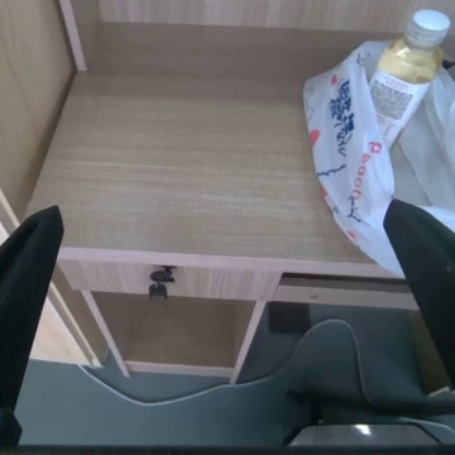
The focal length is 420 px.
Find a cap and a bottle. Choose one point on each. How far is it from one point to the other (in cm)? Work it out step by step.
Cap: pixel (429, 24), depth: about 41.1 cm
Bottle: pixel (408, 63), depth: about 43.7 cm
Gap across the image: about 2.9 cm
Depth gap = 43.7 - 41.1 = 2.6 cm
Straight-line distance = sqrt(gap across the image^2 + depth gap^2) = sqrt(2.9^2 + 2.6^2) = 3.9 cm
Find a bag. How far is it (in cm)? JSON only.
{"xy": [429, 175], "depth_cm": 51.6}
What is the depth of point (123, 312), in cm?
92.0
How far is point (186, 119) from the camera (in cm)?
58.3
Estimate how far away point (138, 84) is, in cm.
62.7
